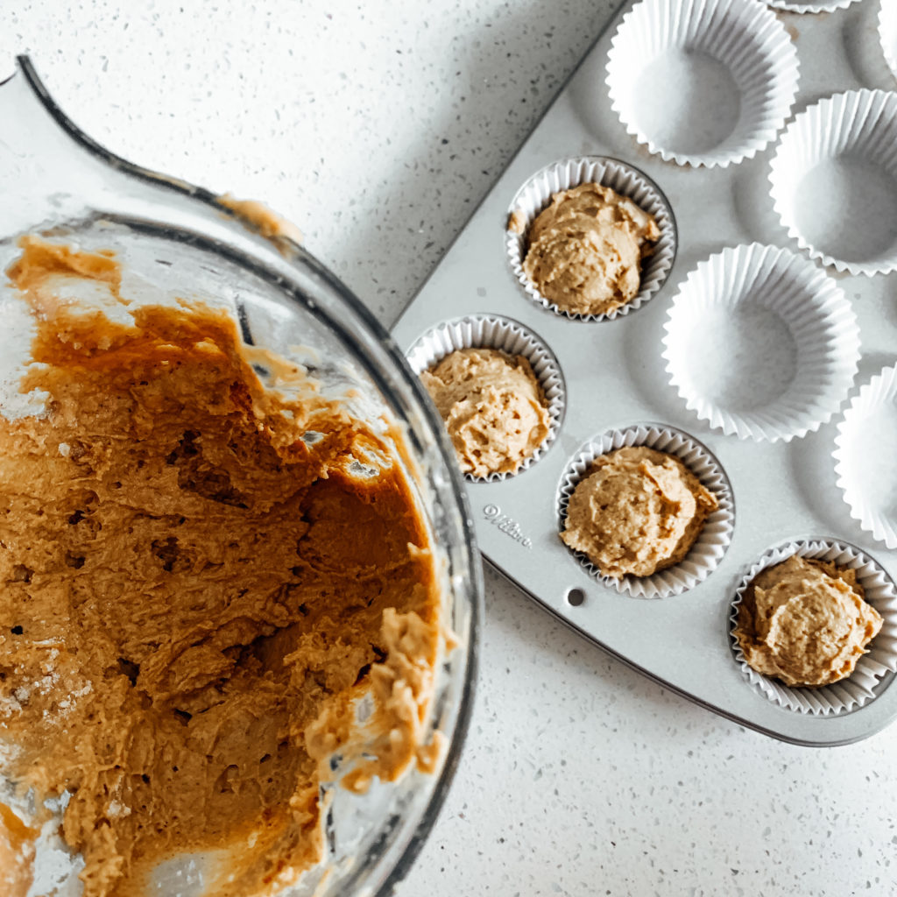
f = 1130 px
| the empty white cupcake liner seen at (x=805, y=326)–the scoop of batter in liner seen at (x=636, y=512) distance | 0.10 metres |
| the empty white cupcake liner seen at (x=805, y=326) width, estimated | 0.07 metres |
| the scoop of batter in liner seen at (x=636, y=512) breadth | 0.05 metres |
